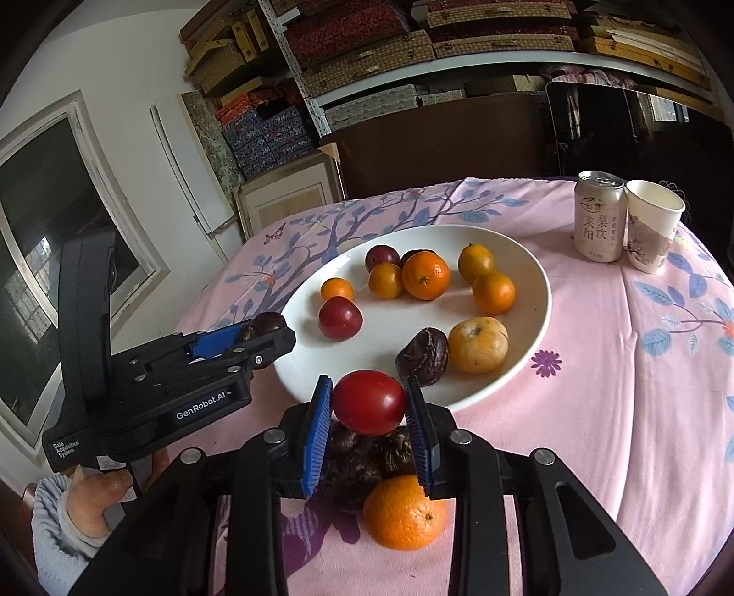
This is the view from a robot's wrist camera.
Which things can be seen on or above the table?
There are a white plate, various fruits, a can, a paper cup, a patterned tablecloth and black grippers.

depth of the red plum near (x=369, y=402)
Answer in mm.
106 millimetres

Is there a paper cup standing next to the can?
Yes, a paper cup stands right beside the can.

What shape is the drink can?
The drink can is a cylinder.

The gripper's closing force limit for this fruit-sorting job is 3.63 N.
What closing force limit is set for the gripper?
3.63 N

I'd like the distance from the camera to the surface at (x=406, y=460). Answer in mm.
151 millimetres

